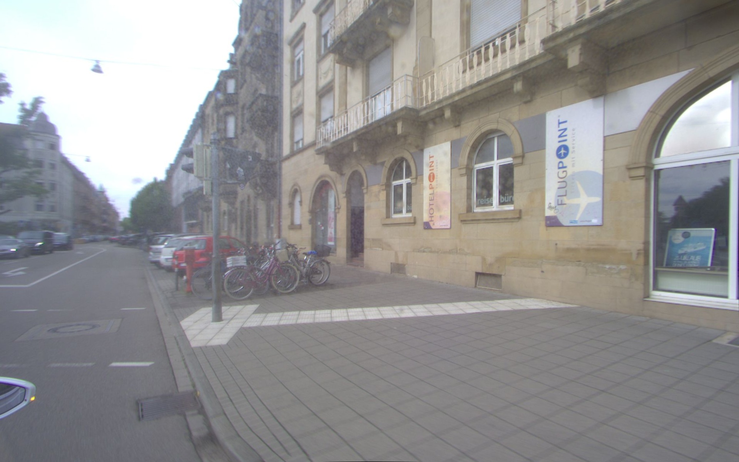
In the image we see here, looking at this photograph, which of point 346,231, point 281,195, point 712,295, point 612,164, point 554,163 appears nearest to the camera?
point 712,295

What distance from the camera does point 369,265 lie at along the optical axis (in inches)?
530

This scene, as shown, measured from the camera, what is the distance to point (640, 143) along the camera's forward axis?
6167 millimetres

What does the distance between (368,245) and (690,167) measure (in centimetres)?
919

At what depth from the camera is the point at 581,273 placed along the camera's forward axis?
700cm

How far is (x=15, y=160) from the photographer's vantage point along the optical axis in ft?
174

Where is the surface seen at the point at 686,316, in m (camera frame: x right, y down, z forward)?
(4.74, 1.13, 5.66)

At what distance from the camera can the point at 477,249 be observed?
9161 mm

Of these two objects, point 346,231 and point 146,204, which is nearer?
point 346,231

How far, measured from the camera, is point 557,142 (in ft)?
24.3

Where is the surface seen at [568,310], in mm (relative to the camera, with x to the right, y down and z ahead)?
(3566, 1241, 6786)

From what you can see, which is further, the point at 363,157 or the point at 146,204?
the point at 146,204

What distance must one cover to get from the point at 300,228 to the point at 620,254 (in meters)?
15.0

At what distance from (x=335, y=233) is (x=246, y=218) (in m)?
12.9

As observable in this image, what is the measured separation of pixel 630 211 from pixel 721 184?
223 inches

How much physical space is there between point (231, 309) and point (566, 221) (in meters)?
6.82

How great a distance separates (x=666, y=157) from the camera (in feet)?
19.9

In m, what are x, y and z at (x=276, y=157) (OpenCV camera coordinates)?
(-5.76, -4.76, 23.21)

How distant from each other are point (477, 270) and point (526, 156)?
278cm

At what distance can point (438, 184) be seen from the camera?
10.4 meters

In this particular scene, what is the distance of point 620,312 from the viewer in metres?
6.42

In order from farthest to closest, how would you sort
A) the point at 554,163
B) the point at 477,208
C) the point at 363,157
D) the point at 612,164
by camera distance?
1. the point at 363,157
2. the point at 477,208
3. the point at 554,163
4. the point at 612,164

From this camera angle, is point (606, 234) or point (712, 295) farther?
point (606, 234)
